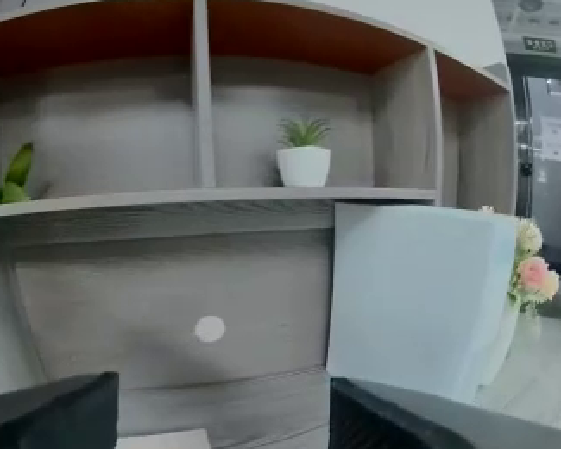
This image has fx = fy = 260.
(1) Can you tell me whether the surface at (171, 107) or the surface at (320, 320) is closer to the camera?
Solution: The surface at (171, 107), I think.
(2) Looking at this photo, would you say the surface at (168, 365) is nearer to the camera than the surface at (285, 379)? (yes/no)
Solution: Yes.
(3) distance camera the surface at (346, 37)
(Unit: m) Round it.
Solution: It's roughly 0.32 metres from the lens.
(4) Let me know the depth of the surface at (268, 101). (Unit: m) Round it.
Solution: Depth: 0.39 metres.
(5) Give me the direct distance from the surface at (171, 107) to the surface at (320, 320). (Unit: m) Round it.
Solution: Approximately 0.44 metres.
(6) Along the viewing direction, how far away is the surface at (437, 252) in m? Round it.
Solution: Its depth is about 0.27 metres.
